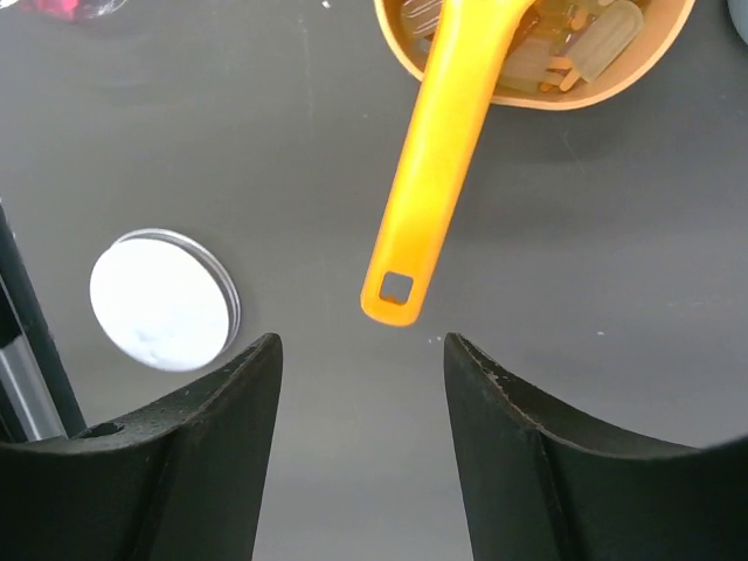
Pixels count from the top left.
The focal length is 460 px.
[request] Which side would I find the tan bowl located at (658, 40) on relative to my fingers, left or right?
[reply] right
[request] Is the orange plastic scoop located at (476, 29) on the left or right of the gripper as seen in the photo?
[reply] right
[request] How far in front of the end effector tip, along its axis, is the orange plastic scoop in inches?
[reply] 2.4 in
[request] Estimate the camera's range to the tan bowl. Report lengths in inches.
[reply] 6.0 in
